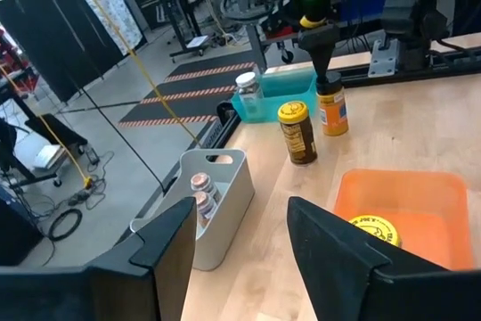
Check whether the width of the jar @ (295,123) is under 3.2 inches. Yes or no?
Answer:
yes
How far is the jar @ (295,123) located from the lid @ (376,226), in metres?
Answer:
approx. 0.241 metres
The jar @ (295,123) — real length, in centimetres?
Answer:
approx. 11.3 centimetres
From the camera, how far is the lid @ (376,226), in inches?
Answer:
approx. 10.4 inches
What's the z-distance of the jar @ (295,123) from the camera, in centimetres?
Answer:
approx. 47.1 centimetres
